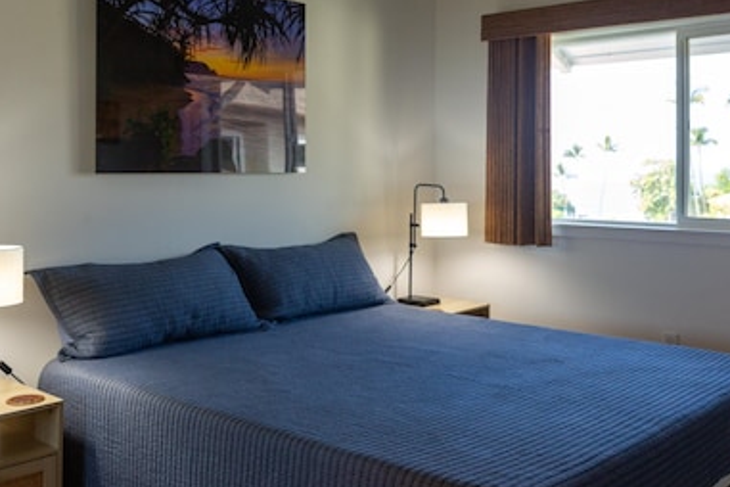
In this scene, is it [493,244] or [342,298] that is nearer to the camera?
[342,298]

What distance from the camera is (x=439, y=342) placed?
3.37 meters

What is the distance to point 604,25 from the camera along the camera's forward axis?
412cm

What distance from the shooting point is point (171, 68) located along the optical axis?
3688 millimetres

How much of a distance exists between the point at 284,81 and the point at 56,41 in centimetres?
112

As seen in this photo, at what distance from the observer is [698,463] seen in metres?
2.39

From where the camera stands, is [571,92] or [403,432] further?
[571,92]

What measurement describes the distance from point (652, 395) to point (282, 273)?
181 centimetres

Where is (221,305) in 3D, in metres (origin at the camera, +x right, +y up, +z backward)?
(-0.58, -0.25, -3.52)

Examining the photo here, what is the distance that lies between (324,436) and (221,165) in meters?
1.99

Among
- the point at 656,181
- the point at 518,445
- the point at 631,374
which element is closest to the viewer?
the point at 518,445

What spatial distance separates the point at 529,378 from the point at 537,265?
1.84 meters

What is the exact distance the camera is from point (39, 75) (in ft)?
10.9

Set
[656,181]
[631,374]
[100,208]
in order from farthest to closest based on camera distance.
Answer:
[656,181], [100,208], [631,374]

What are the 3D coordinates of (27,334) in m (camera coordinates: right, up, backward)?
(-1.28, -0.34, -3.34)

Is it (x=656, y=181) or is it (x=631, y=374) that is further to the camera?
(x=656, y=181)

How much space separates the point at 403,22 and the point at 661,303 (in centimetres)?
210

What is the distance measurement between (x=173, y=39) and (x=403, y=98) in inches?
60.8

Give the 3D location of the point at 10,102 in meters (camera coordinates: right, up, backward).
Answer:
(-1.32, 0.53, -3.25)

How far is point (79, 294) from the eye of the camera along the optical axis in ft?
10.5

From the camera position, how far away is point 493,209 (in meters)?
4.60

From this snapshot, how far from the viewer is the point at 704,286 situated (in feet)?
13.0

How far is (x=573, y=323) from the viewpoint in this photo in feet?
14.6
